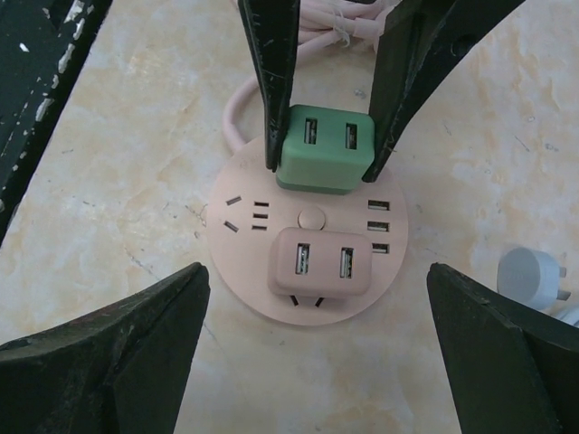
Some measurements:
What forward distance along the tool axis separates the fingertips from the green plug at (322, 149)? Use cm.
Still 5.0 cm.

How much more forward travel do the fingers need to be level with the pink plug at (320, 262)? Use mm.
The pink plug at (320, 262): 12 mm.

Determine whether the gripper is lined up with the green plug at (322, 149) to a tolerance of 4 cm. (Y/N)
Y.

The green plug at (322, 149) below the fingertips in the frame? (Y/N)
N.

